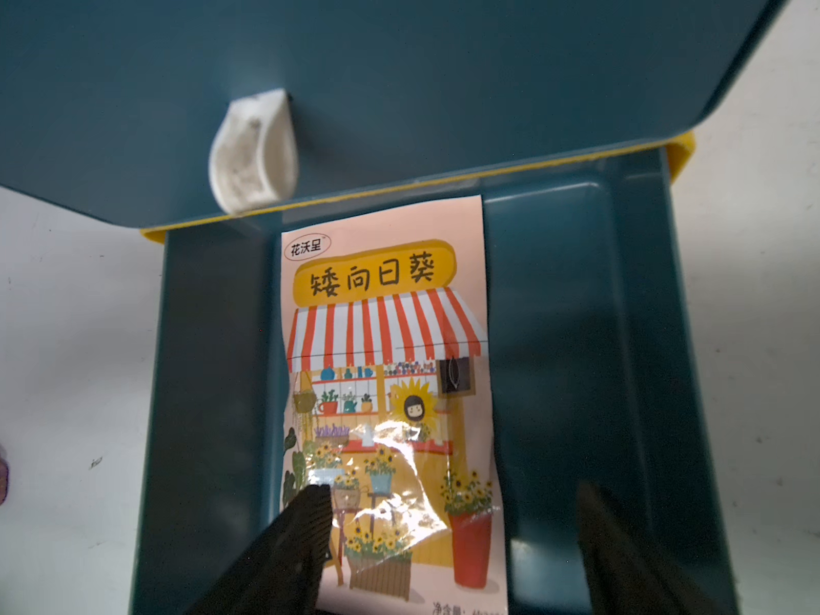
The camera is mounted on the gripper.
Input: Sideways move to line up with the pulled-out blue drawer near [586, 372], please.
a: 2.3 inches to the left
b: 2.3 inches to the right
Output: b
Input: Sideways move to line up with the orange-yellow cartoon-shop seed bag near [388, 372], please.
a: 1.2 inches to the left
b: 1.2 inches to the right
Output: a
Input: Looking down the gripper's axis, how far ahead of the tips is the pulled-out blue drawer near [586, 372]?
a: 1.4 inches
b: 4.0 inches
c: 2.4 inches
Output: c
